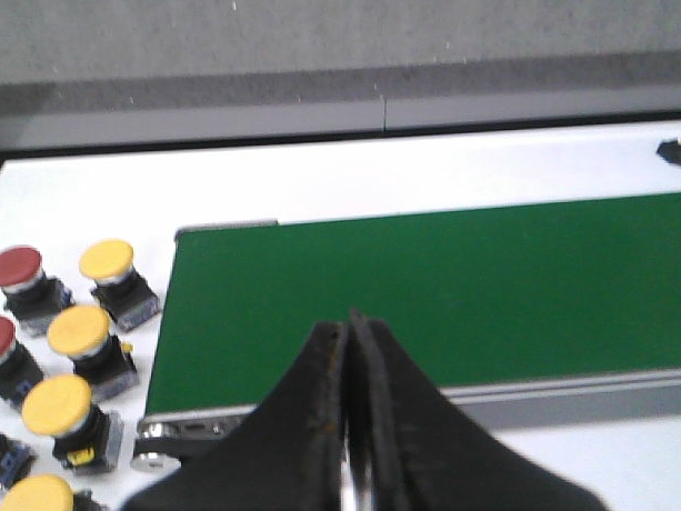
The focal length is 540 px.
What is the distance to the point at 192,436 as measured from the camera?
0.325 meters

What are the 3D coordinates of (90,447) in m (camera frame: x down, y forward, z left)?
(0.116, 0.341, 0.152)

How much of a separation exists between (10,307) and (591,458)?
418 millimetres

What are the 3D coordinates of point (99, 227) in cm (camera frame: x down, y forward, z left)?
(-2.8, 53.0, 23.2)

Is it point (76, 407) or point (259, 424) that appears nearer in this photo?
point (259, 424)

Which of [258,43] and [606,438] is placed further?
[258,43]

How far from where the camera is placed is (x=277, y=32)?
0.563 m

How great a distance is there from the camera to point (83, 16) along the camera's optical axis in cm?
54.4

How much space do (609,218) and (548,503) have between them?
0.407 m

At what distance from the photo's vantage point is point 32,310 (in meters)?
0.412

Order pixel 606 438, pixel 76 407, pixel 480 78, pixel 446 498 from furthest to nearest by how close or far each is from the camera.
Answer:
pixel 480 78, pixel 606 438, pixel 76 407, pixel 446 498

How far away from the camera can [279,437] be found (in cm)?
7.0

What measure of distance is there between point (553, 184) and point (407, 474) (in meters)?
0.527

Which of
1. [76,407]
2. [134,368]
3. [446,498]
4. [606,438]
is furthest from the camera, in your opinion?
[134,368]

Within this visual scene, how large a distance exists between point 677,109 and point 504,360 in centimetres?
42.5

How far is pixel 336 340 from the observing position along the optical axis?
105 millimetres

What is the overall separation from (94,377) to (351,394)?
0.323 meters

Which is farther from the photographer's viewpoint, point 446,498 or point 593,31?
point 593,31

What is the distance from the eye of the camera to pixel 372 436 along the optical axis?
0.261 ft

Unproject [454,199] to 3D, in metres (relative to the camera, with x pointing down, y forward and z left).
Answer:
(-0.055, 0.532, -0.112)

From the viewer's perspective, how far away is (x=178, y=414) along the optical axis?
1.060ft

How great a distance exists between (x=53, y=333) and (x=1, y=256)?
0.275 feet

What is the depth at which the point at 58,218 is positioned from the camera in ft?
1.776
